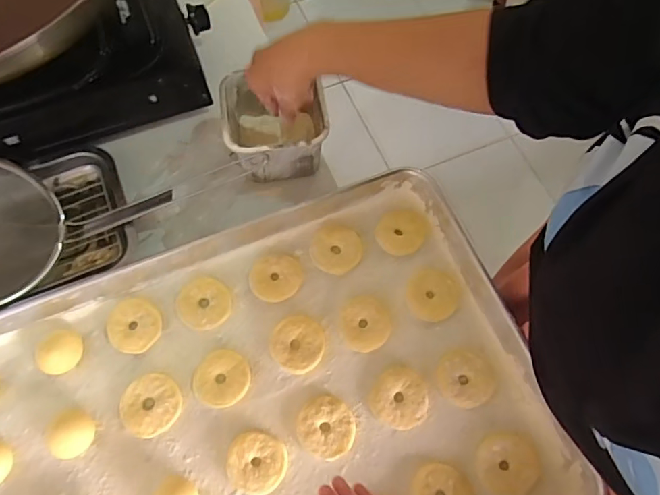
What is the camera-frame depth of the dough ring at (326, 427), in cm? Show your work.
Edge pixels: (326, 394), (326, 460)
Actual size parallel to the image plane ≈ 6.9 cm
Size in pixels = 460 - 394 = 66 px
Focal length ≈ 490 px
Distance from the camera = focal length · actual size / size in pixels = 490 · 6.9 / 66 = 51.2 cm
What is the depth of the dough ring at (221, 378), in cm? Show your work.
Edge pixels: (221, 348), (221, 408)
Actual size parallel to the image plane ≈ 6.3 cm
Size in pixels = 408 - 348 = 60 px
Distance from the camera = focal length · actual size / size in pixels = 490 · 6.3 / 60 = 51.5 cm
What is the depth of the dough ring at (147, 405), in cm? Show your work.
Edge pixels: (150, 372), (150, 438)
Actual size parallel to the image plane ≈ 6.9 cm
Size in pixels = 438 - 372 = 66 px
Distance from the camera = focal length · actual size / size in pixels = 490 · 6.9 / 66 = 51.2 cm
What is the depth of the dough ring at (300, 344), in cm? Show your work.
Edge pixels: (297, 314), (297, 374)
Actual size parallel to the image plane ≈ 6.6 cm
Size in pixels = 374 - 314 = 60 px
Distance from the camera = focal length · actual size / size in pixels = 490 · 6.6 / 60 = 53.9 cm
